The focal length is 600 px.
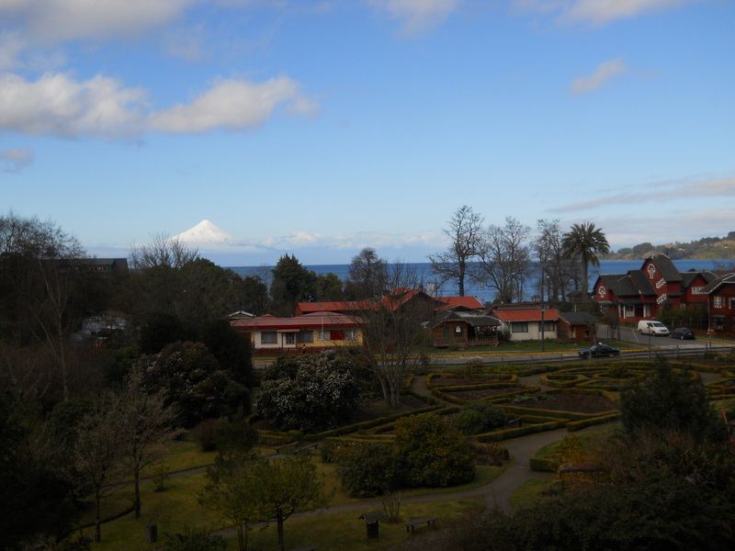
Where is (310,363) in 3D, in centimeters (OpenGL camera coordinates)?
(-296, -459, -3145)

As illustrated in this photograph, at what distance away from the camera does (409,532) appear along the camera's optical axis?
16.2m

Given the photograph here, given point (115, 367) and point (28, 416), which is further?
point (115, 367)

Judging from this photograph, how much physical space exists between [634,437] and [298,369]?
60.0ft

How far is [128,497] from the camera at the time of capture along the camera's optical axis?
20719 mm

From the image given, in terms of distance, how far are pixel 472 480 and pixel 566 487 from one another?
4.90 m

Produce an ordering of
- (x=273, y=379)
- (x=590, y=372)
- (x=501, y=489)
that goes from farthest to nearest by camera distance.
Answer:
(x=590, y=372) → (x=273, y=379) → (x=501, y=489)

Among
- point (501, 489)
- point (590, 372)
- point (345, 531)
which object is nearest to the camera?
point (345, 531)

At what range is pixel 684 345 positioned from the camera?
5078 centimetres

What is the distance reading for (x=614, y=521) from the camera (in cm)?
1211

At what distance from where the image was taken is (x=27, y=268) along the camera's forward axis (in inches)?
2023

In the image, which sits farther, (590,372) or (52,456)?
(590,372)

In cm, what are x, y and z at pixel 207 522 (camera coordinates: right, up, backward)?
(-479, -740, -1797)

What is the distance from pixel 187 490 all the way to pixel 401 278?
26.8 m

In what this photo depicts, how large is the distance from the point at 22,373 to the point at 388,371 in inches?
720

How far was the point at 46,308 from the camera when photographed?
41.4 meters

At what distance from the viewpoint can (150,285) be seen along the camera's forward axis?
5366cm

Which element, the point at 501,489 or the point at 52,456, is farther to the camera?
the point at 501,489

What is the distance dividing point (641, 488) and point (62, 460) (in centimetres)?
1473

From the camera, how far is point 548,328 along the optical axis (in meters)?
60.0

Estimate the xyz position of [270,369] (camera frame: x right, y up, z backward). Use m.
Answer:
(-5.24, -5.09, -32.50)

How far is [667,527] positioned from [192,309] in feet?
157

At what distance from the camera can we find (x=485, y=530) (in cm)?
1285
